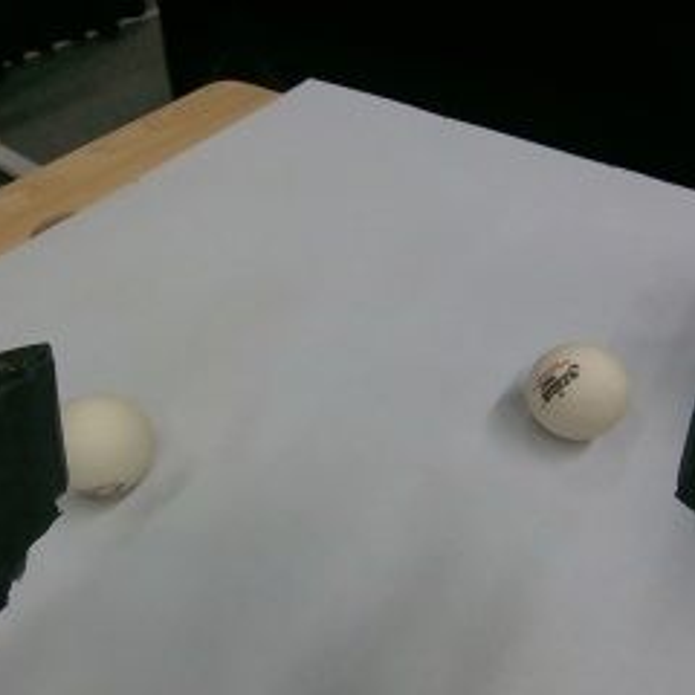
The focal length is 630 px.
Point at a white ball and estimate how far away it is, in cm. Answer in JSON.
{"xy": [580, 383], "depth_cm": 24.3}
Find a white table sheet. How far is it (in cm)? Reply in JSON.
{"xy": [366, 542], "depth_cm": 23.4}
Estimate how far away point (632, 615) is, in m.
0.216
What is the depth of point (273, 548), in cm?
23.2
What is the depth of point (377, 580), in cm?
22.4
